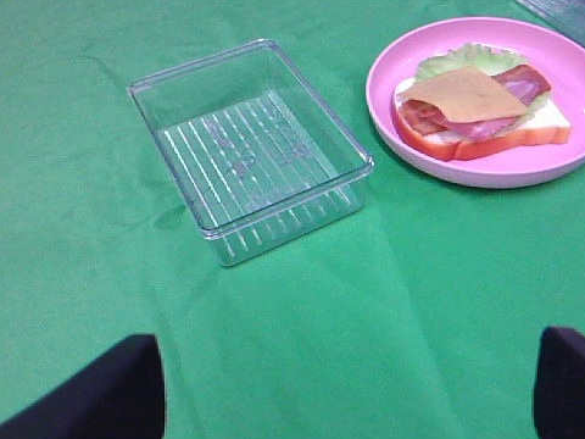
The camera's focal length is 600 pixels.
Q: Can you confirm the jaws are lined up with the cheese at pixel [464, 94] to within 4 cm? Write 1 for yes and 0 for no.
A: 0
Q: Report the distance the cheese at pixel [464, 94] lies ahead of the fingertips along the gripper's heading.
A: 40.7 cm.
